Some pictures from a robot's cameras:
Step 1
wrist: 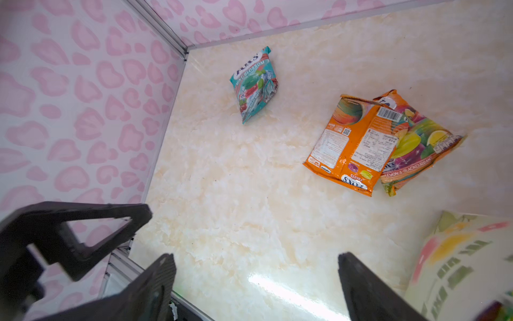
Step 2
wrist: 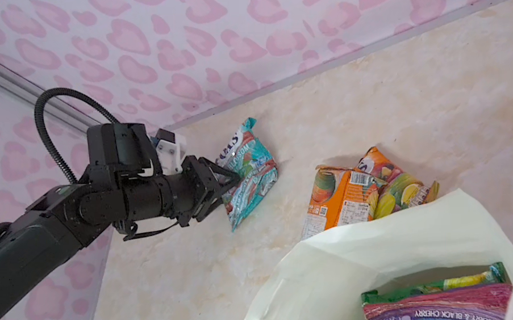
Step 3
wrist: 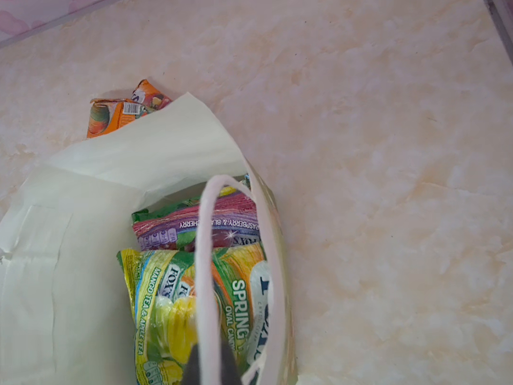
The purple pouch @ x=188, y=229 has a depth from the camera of 29.8 cm.
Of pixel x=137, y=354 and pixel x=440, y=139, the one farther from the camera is pixel x=440, y=139.
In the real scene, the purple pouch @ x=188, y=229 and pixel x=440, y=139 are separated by 31.9 cm, point to point.
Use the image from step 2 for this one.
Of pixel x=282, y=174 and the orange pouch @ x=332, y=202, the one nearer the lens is the orange pouch @ x=332, y=202.
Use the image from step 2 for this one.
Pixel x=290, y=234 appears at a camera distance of 59.9 cm.
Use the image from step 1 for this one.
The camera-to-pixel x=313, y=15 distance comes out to 47.6 cm.
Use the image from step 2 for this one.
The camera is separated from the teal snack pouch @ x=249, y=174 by 69.2 cm.
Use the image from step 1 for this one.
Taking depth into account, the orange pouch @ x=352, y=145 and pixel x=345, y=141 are 1.4 cm apart.
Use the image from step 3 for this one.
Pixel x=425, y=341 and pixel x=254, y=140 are 29.1 cm apart.
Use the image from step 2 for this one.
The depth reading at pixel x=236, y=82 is 83.1 cm.
